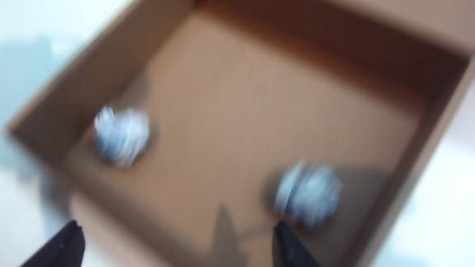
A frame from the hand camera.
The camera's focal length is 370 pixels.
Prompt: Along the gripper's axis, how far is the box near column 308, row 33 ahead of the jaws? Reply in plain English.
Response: For the fingertips to be even with the box near column 308, row 33, the arm must advance 19.8 cm.

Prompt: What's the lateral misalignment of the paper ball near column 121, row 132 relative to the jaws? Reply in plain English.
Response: The lateral shift required before the jaws line up with the paper ball near column 121, row 132 is 5.8 cm left.

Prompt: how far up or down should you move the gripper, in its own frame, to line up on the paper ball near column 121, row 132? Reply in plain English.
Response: For the arm to point straight at the paper ball near column 121, row 132, its up/down shift in the tool frame is 7.7 cm down.

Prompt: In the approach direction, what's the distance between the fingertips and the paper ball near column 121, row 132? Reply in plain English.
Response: The paper ball near column 121, row 132 lies ahead of the gripper tips, along the gripper axis, by 13.9 cm.

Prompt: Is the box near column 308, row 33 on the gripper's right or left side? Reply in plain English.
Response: With the gripper as reference, the box near column 308, row 33 sits to the right.

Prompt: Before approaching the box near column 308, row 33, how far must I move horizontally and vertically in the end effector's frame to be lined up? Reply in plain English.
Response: In the gripper's own frame, pointing the fingers straight at the box near column 308, row 33 calls for a shift of 7.4 cm right and 2.8 cm down.

